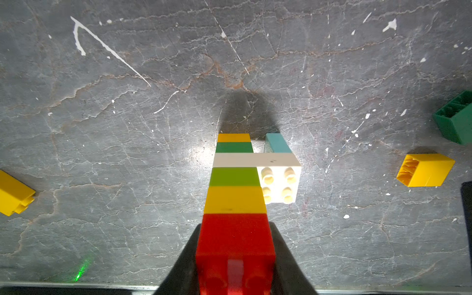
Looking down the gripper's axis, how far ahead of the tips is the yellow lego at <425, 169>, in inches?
Around 3.2 inches to go.
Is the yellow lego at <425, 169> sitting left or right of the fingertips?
That's right.
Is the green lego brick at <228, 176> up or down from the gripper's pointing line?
In the end effector's frame, the vertical direction toward the green lego brick at <228, 176> is up.
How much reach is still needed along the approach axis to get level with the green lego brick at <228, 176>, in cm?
The green lego brick at <228, 176> is 2.1 centimeters ahead.
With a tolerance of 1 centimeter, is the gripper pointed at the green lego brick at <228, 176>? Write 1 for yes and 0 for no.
0
